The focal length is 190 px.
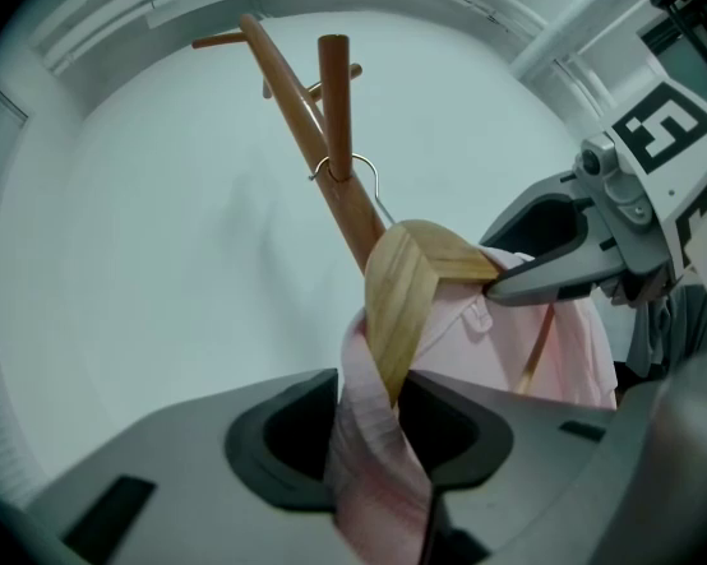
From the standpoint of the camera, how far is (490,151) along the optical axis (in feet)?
1.475

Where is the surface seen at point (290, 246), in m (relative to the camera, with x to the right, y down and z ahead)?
(-0.127, -0.071, 0.376)

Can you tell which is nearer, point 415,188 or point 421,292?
point 421,292

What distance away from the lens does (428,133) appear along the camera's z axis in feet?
1.370

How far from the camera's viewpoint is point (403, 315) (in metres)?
0.094

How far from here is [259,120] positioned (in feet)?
1.212

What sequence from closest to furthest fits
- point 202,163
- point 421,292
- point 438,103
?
point 421,292, point 202,163, point 438,103

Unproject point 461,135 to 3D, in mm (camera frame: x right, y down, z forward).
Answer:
(314, -437, 434)

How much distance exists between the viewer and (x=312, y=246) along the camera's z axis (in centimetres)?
38.6

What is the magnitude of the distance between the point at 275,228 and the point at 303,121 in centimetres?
27.1

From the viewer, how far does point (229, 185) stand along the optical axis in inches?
13.89

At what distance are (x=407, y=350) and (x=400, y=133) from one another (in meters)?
0.530

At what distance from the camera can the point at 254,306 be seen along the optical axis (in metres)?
0.356

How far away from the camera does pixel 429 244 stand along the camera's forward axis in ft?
0.353

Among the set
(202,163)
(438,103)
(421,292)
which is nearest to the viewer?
(421,292)

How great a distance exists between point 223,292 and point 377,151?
1.500 feet

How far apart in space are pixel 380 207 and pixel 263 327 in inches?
13.99

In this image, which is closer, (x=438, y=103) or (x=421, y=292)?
(x=421, y=292)

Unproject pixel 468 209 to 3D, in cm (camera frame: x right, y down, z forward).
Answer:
(30.0, -19.1, 43.4)

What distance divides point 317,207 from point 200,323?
33.6 cm

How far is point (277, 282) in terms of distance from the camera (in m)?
0.367

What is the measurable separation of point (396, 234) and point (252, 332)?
0.354m
